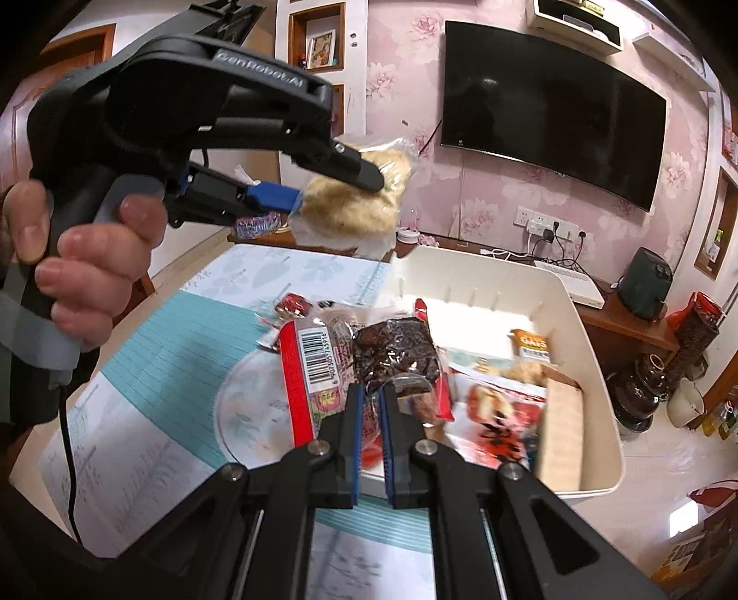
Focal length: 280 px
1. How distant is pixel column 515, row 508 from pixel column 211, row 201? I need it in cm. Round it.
17 centimetres
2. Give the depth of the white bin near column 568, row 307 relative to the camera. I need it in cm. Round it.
31 centimetres
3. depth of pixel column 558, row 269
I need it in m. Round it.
1.06 metres
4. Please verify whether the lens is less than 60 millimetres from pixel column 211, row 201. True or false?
false
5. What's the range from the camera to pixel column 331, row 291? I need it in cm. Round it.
45 centimetres
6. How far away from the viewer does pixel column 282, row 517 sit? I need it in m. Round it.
0.05 metres
